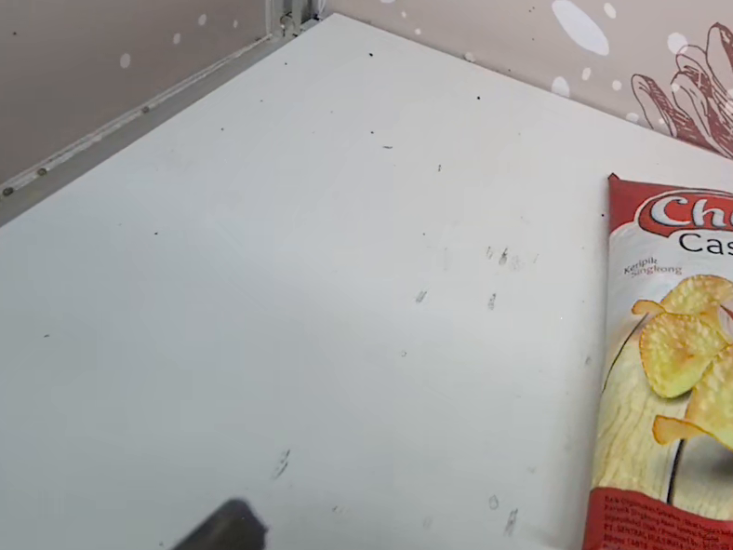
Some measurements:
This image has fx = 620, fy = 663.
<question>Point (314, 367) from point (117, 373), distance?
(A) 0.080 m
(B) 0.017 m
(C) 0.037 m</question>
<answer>A</answer>
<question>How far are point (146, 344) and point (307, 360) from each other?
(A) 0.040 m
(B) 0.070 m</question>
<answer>B</answer>
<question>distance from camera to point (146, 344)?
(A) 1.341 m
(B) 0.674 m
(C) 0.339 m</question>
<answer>C</answer>
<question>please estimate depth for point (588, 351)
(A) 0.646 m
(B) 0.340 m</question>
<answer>B</answer>
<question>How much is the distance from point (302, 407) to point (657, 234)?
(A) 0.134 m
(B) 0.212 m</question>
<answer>B</answer>
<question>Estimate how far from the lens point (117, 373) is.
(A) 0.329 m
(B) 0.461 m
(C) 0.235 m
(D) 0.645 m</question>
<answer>A</answer>
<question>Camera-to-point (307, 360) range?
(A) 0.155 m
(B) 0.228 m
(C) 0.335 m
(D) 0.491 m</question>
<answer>C</answer>
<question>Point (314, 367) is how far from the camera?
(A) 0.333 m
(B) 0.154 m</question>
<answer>A</answer>
